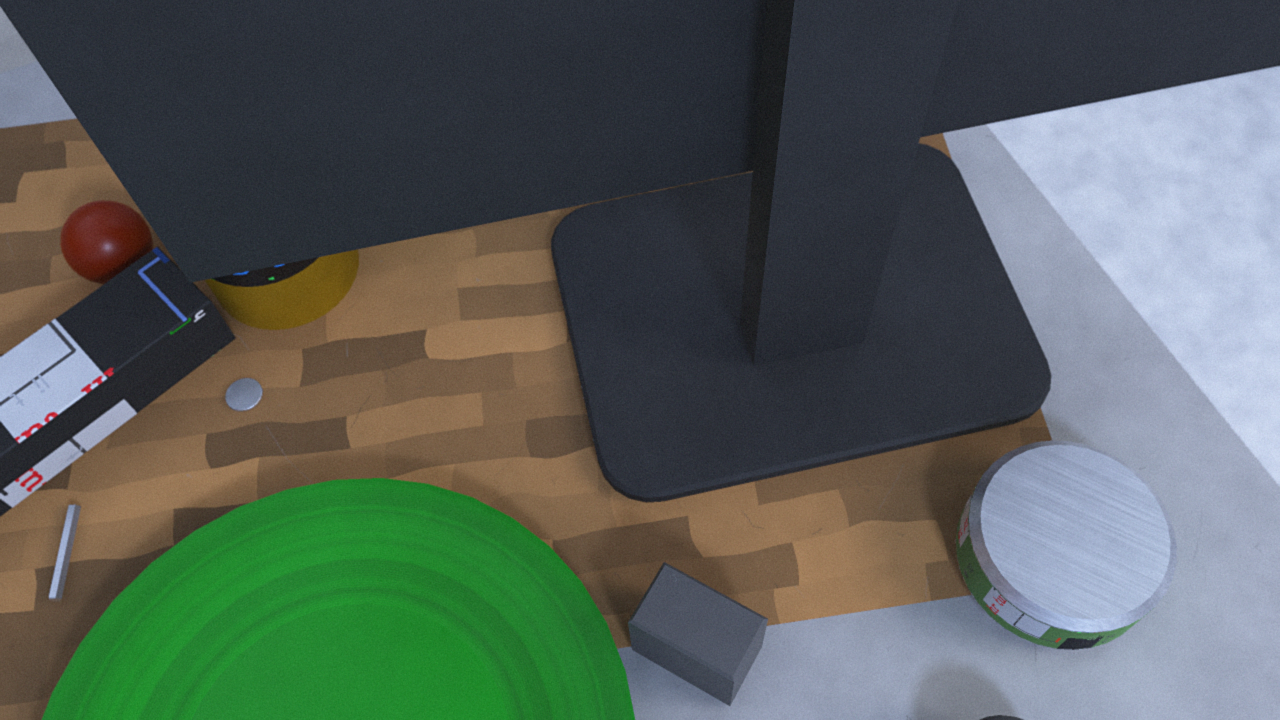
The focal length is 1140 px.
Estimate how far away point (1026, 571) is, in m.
0.47
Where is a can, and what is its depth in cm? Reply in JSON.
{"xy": [1065, 545], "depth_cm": 47.1}
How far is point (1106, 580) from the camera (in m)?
0.46
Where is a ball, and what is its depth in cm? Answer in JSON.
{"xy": [104, 239], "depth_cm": 56.0}
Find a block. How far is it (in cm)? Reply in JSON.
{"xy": [697, 633], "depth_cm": 44.8}
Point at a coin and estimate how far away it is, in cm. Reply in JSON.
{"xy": [244, 394], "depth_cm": 55.6}
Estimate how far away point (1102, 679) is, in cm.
47.8
